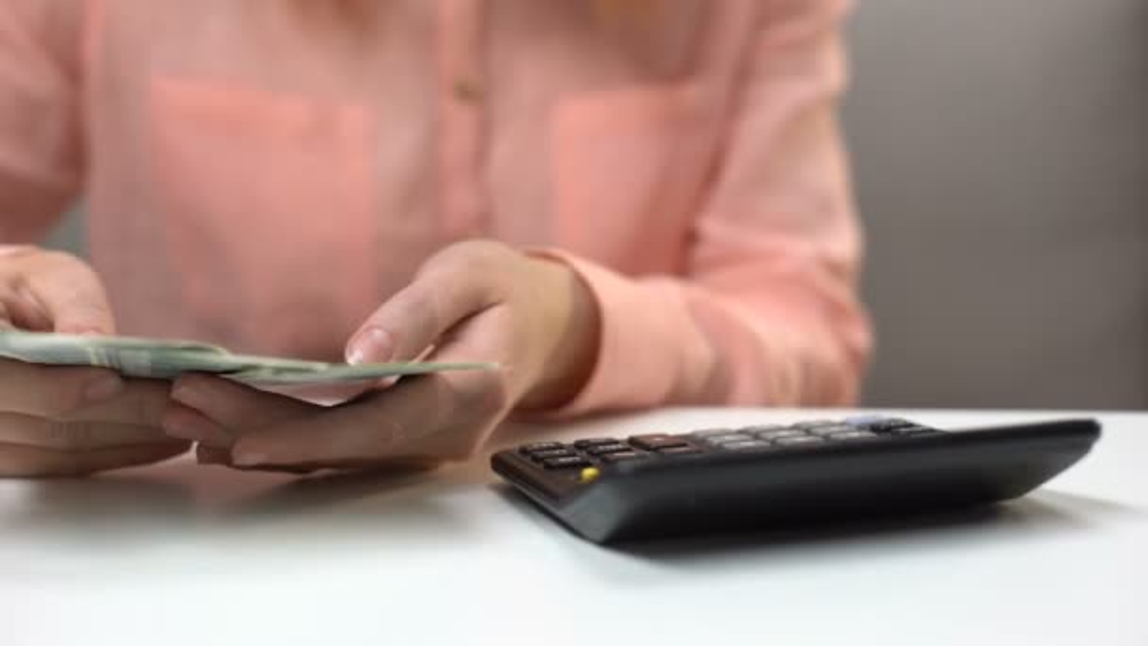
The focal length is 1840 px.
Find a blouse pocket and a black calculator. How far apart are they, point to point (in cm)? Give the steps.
Blouse pocket: pixel (267, 214), depth ≈ 96.0 cm
Black calculator: pixel (786, 473), depth ≈ 47.6 cm
Offset in the image plane ≈ 23.5 cm
Depth offset = 96.0 − 47.6 = 48.4 cm
Total distance = √(offset in the image plane² + depth offset²) = √(23.5² + 48.4²) = 53.8 cm
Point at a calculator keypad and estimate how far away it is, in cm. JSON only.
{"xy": [714, 442], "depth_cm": 54.1}
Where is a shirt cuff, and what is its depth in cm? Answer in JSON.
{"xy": [633, 340], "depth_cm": 74.6}
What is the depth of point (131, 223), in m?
1.002
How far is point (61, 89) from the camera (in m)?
0.983
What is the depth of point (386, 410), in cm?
55.3
